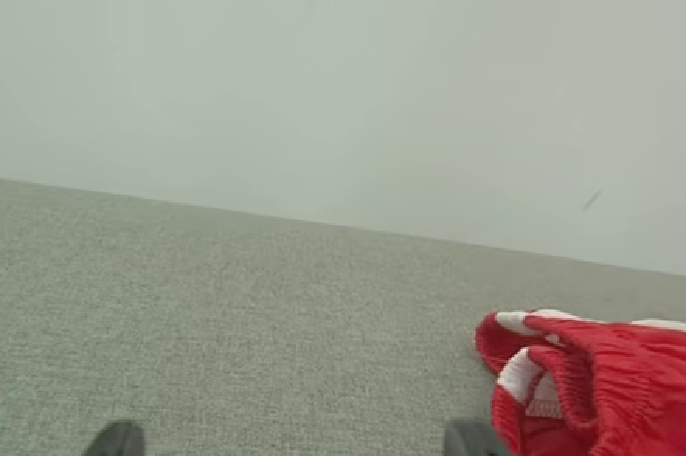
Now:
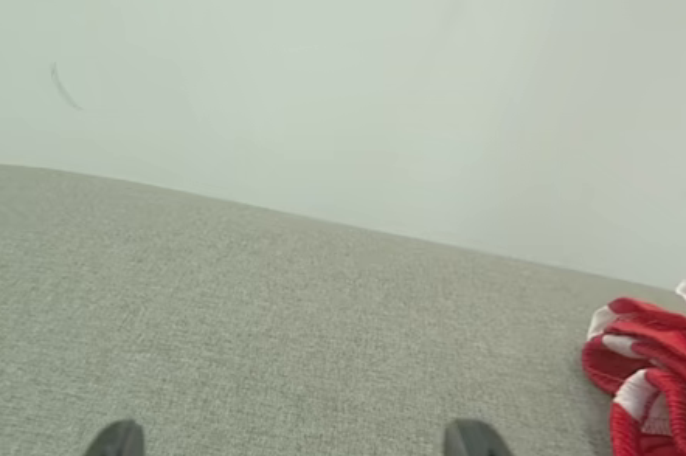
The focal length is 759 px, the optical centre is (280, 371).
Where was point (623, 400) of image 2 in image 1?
[506, 382]
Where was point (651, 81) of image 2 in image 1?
[520, 43]
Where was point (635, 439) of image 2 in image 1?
[517, 423]
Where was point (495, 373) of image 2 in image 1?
[367, 361]
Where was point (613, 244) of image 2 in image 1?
[496, 211]
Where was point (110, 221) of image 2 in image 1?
out of view
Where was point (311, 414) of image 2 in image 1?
[164, 428]
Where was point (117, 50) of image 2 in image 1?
out of view
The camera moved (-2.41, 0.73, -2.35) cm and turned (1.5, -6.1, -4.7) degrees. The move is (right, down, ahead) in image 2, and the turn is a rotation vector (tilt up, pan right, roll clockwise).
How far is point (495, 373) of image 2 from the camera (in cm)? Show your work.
In image 1: (367, 361)
Lens distortion: small
Corrected for the turn = (367, 361) rotated by (-1.5, 6.1, 4.7) degrees = (450, 392)
Disparity in x = 450 - 495 = -45 px
Pixels from centre = 450 - 280 = 170 px
Depth = (focal length * move right - pixels from centre * move ahead) / disparity = (759 * (-2.41) - 170 * (-2.35)) / (-45) = (-1829.19 - (-399.5)) / (-45) = -1429.69 / (-45) = 31.8 cm
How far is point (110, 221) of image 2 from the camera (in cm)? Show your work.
In image 1: out of view, so can't triangulate
Estimated depth: about 40.4 cm
